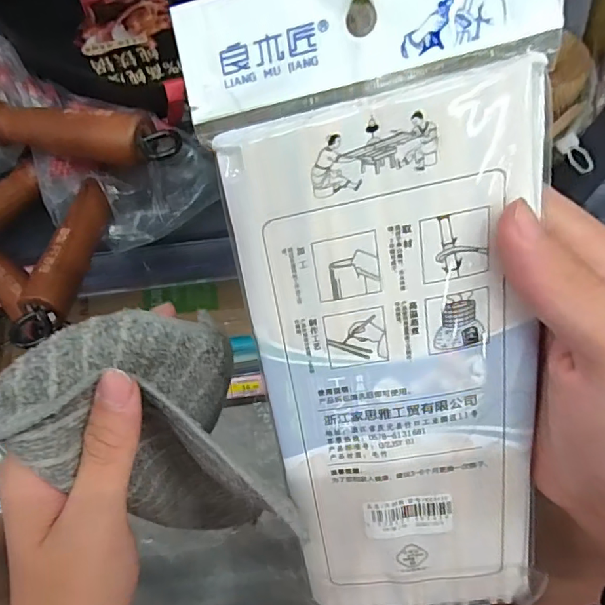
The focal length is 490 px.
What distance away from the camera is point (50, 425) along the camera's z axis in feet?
0.54

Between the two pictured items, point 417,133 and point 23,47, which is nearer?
point 417,133

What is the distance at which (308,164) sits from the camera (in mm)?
182

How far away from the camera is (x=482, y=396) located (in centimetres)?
21.1

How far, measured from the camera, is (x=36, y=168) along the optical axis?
38.2 cm

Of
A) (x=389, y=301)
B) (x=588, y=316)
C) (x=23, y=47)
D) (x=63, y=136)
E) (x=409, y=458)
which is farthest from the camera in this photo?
(x=23, y=47)

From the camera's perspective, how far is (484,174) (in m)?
0.19

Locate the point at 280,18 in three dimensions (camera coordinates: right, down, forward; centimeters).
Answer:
(-0.9, -9.0, 17.6)

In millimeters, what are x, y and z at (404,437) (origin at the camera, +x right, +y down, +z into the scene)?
(43, 60, 213)

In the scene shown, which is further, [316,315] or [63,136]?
[63,136]

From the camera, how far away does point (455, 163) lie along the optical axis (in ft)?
0.60

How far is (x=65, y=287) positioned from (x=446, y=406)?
238 mm

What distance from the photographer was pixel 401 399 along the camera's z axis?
0.21m

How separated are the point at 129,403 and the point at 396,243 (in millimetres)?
118

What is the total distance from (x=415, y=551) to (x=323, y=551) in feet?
0.14

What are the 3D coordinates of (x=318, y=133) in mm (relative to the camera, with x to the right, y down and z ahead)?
(4, -55, 180)

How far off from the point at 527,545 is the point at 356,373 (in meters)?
0.13

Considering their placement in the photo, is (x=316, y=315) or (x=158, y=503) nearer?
(x=316, y=315)

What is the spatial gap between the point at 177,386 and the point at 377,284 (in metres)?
0.10

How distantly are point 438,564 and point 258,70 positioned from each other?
228 millimetres

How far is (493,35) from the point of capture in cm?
18.2

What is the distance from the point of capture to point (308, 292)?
195 millimetres

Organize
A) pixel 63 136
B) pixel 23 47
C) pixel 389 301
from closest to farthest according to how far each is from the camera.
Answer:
pixel 389 301
pixel 63 136
pixel 23 47
